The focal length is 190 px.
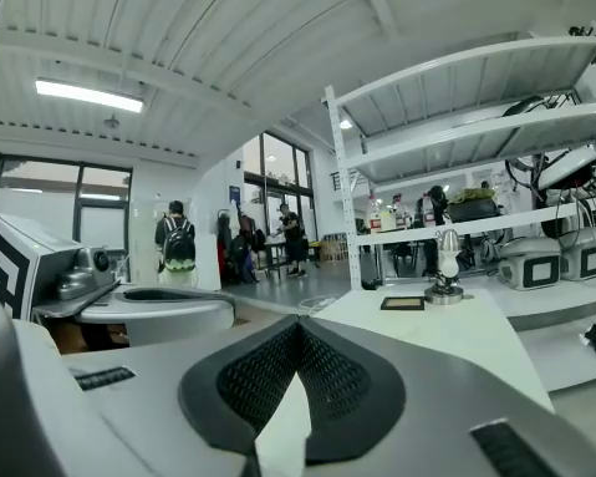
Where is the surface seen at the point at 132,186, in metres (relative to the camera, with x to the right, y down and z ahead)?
(-2.805, -0.814, 2.499)

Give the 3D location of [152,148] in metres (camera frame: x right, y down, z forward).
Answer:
(-2.608, -1.529, 2.625)

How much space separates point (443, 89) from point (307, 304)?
2276 mm

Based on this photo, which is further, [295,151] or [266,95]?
[295,151]

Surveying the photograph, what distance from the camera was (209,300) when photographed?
12.3 cm

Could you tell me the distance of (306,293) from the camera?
2.60 metres

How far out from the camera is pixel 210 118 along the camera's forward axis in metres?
2.24

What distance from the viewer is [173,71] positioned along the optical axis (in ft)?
4.21

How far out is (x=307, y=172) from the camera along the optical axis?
610.5 cm

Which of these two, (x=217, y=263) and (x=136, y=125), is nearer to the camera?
(x=136, y=125)

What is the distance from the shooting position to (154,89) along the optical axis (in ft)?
4.74

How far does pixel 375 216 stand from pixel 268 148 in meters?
4.94

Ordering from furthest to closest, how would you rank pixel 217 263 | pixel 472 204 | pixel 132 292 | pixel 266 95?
pixel 217 263, pixel 266 95, pixel 472 204, pixel 132 292

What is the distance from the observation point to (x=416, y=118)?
109.7 centimetres

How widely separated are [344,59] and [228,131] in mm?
1981

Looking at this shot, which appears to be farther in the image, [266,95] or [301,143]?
[301,143]

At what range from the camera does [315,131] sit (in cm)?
550.6

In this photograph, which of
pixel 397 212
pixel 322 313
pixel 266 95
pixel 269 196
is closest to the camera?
pixel 322 313

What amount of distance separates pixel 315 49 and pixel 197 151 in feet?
8.96

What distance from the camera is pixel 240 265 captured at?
3539 mm

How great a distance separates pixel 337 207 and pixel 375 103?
5.51 metres

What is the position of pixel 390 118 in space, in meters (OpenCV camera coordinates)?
(0.676, -0.861, 1.121)

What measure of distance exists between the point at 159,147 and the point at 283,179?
3.34 meters
